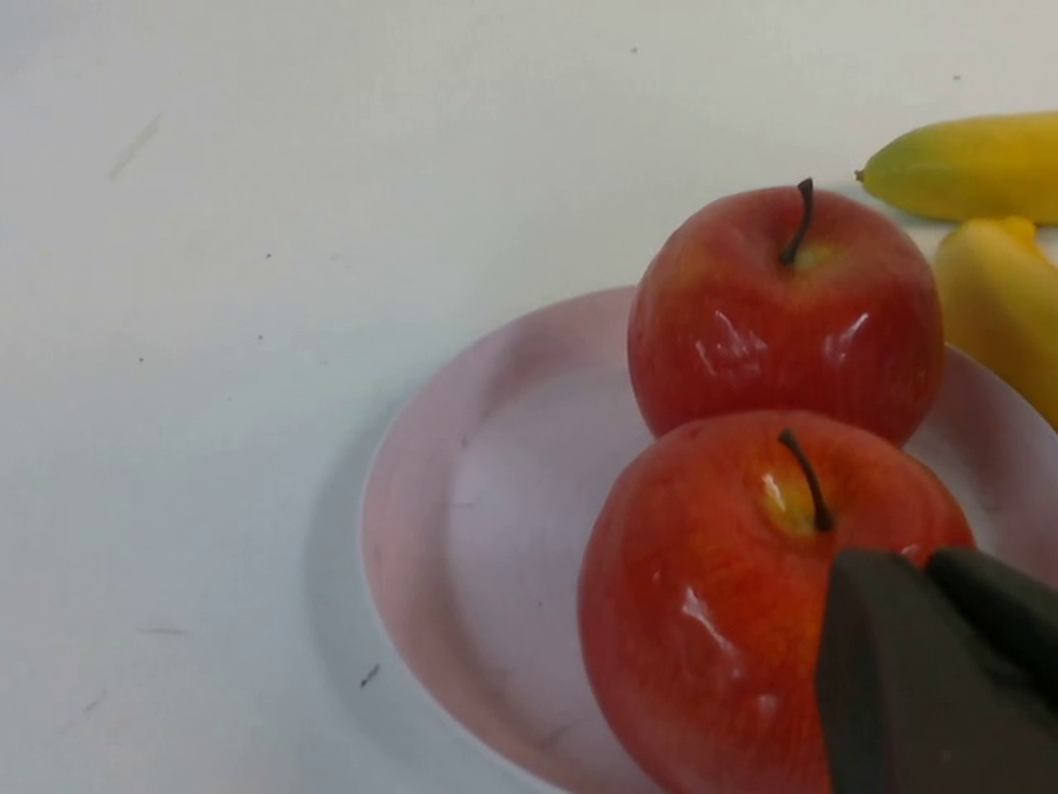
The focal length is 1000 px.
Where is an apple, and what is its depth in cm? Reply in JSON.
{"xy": [787, 298], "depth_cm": 22.7}
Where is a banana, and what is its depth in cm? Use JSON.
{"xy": [979, 166], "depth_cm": 36.0}
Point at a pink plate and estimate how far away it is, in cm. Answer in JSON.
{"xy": [498, 463], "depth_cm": 29.8}
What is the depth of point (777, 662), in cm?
16.5
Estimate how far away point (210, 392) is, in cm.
33.5
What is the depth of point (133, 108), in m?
0.50
